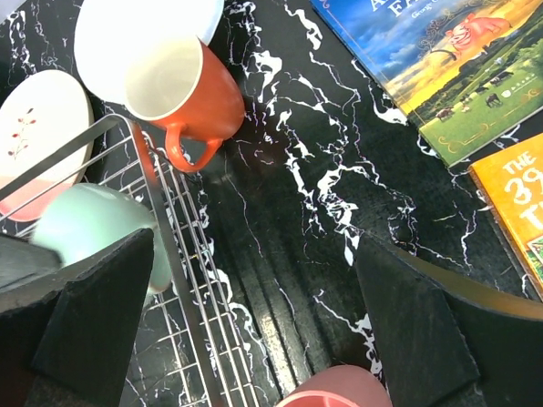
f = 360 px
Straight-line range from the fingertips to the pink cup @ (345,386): 12.8 cm.
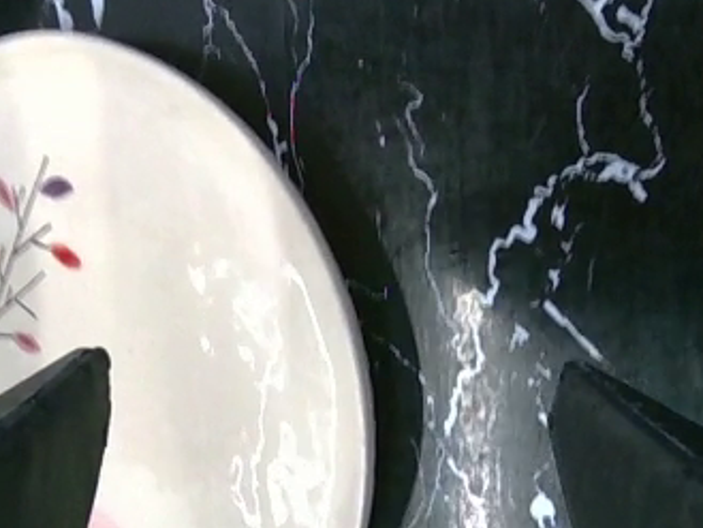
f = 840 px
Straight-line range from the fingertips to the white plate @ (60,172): 13.3 cm.
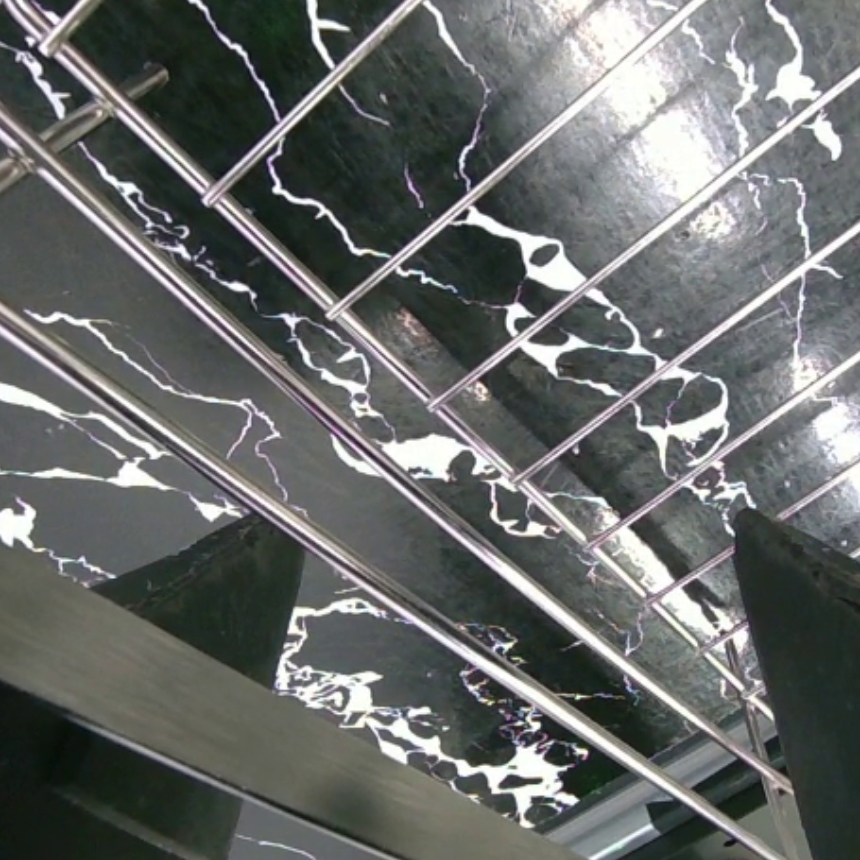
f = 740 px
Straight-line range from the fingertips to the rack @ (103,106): 11.3 cm.
